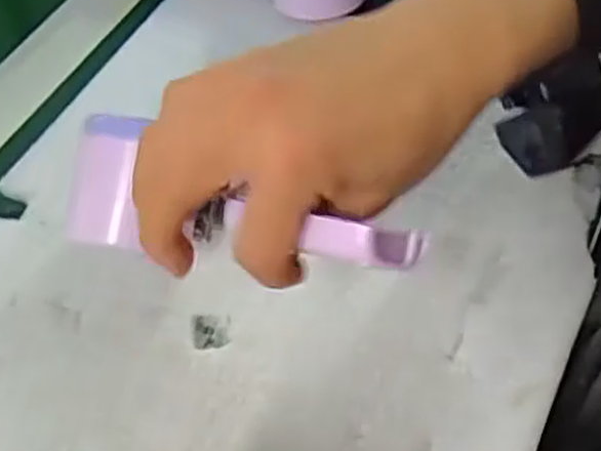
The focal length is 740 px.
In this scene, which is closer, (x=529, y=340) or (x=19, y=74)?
(x=529, y=340)

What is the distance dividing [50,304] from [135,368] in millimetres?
50

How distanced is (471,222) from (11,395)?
8.36 inches

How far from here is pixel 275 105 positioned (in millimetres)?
237

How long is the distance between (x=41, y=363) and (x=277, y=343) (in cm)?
10.0

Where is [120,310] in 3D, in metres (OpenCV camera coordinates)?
(-0.079, 0.037, 0.349)

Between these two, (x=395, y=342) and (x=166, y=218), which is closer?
(x=166, y=218)

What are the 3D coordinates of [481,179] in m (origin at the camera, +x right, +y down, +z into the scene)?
(0.087, -0.022, 0.351)

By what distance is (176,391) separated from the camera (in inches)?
13.00

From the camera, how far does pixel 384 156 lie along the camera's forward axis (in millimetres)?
241

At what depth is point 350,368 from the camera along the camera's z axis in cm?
32.6

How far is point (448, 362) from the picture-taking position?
0.320 metres

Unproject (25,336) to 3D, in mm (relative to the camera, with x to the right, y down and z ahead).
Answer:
(-118, 47, 346)

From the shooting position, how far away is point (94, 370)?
338 mm

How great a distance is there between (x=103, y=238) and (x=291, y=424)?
108 mm

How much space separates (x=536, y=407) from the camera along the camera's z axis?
305mm

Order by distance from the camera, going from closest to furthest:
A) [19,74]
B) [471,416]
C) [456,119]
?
[456,119] < [471,416] < [19,74]

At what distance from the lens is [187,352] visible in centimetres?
33.8

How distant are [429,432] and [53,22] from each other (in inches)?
12.36

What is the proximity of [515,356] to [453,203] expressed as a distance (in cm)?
7.7

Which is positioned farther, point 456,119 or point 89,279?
point 89,279

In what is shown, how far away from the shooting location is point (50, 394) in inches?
13.20

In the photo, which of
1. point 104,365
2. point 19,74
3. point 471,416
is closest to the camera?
point 471,416
